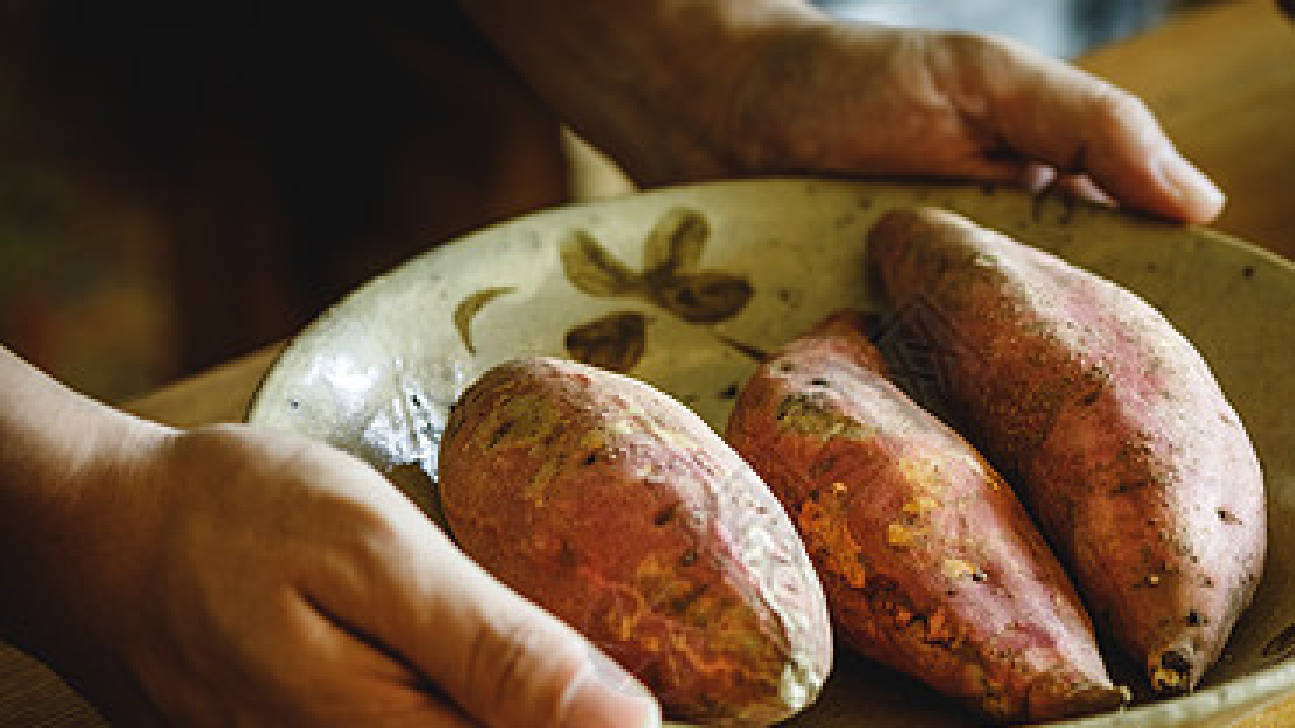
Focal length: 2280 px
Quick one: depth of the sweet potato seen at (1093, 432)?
0.515 m
